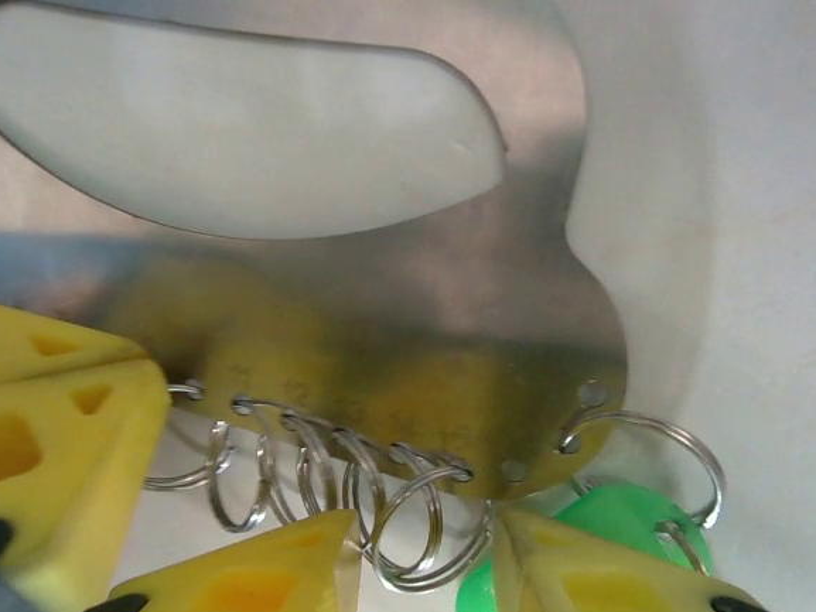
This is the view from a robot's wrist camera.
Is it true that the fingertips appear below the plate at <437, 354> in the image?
yep

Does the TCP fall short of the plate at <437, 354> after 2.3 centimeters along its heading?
nope

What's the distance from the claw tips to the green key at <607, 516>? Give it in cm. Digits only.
3.0

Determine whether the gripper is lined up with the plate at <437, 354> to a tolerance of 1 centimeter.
nope

